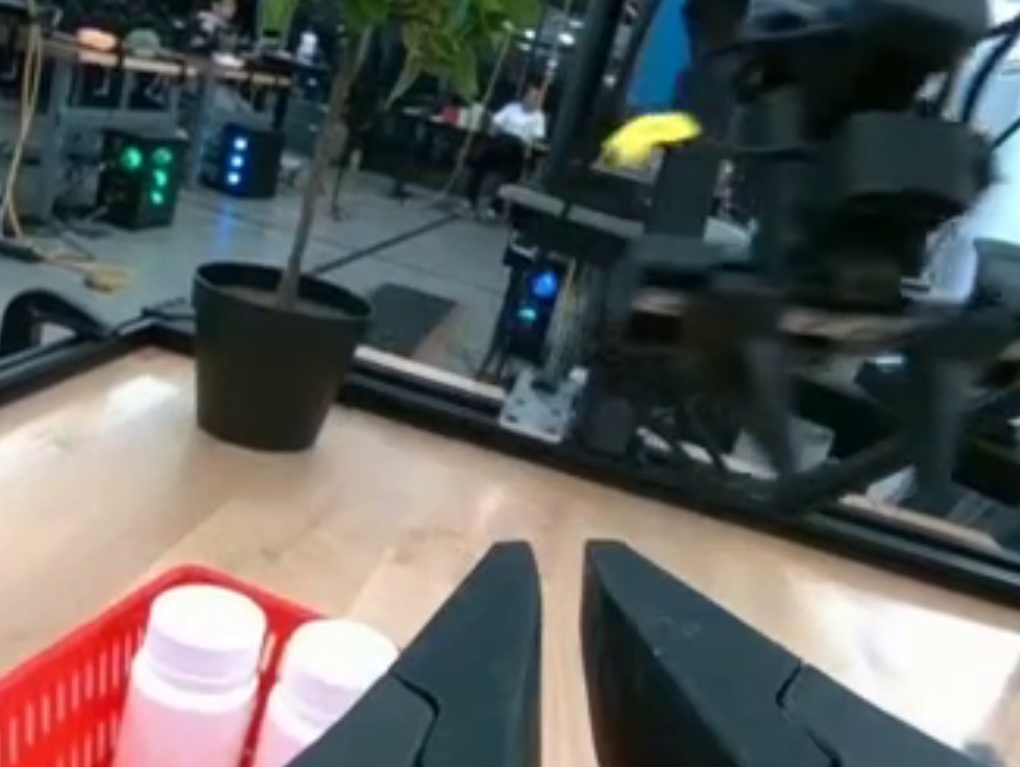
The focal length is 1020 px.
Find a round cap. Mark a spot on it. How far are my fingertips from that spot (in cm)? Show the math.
Where the fingertips would meet: pixel (553, 574), depth ≈ 11.0 cm
Round cap: pixel (204, 633), depth ≈ 30.4 cm
Forward = object depth − fingertip depth = 30.4 − 11.0 = 19.4 cm
Right of the fingertips ≈ -8.6 cm
Down from the fingertips ≈ 5.2 cm
Straight-line distance = √(forward² + right² + down²) = √(19.4² + (-8.6)² + 5.2²) = 21.8 cm
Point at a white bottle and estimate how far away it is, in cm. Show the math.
Pixel: (189, 702)
Edge pixels: (130, 685), (252, 711)
Apparent size = √((252 − 130)² + (711 − 685)²) = 125 px
Real size ≈ 3.7 cm
Depth = focal length × real size / apparent size = 1020 × 3.7 / 125 = 30.2 cm
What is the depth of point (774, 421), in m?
0.396
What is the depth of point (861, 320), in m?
0.417
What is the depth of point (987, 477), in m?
1.022
